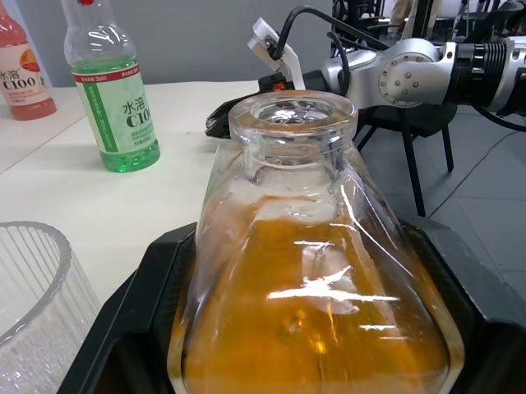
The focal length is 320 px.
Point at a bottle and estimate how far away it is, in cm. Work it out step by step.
Location: (99, 49)
Edges: (79, 92), (138, 71)
Apparent size = sqrt((138 - 79)^2 + (92 - 71)^2) = 63 px
Actual size: about 6.1 cm
Depth = focal length * actual size / apparent size = 320 * 6.1 / 63 = 31.0 cm
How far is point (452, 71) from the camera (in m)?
0.313
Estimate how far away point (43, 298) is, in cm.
9.3
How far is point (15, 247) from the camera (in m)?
0.127
